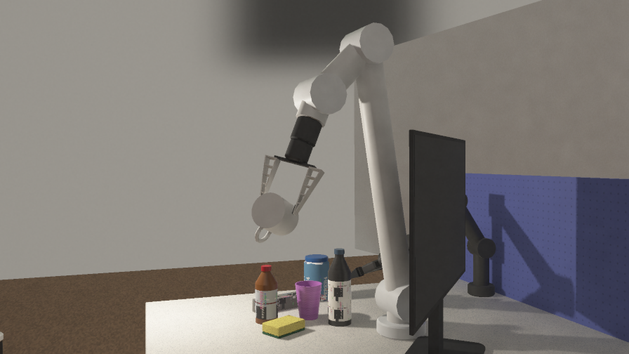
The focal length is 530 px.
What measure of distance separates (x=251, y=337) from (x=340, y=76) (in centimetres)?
71.9

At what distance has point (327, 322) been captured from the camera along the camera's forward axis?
5.017 ft

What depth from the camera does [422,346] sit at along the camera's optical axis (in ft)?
4.26

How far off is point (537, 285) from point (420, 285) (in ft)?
2.71

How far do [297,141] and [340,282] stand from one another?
1.464 feet

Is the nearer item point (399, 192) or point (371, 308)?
point (399, 192)

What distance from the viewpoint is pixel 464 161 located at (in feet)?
4.90

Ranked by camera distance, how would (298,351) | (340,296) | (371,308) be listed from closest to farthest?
(298,351)
(340,296)
(371,308)

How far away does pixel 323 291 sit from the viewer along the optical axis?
1.75 m

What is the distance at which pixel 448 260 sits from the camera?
4.190ft

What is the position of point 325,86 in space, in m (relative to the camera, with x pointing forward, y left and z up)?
(1.283, -0.026, 0.220)

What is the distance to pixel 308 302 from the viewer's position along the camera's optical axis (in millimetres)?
1544

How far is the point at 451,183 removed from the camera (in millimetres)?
1305

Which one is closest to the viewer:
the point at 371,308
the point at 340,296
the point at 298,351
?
the point at 298,351

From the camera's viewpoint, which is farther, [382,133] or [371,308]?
[371,308]

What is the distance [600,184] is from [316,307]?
85.4cm

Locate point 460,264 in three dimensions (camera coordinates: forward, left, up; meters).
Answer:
(1.438, -0.396, -0.237)

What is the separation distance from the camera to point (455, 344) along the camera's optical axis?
4.308 ft

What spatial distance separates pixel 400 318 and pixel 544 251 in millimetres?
562

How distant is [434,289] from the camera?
1.13 m

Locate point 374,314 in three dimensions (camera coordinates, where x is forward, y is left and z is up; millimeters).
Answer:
(1609, -182, -417)

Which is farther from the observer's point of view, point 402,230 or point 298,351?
point 402,230

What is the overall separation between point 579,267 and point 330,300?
711 millimetres
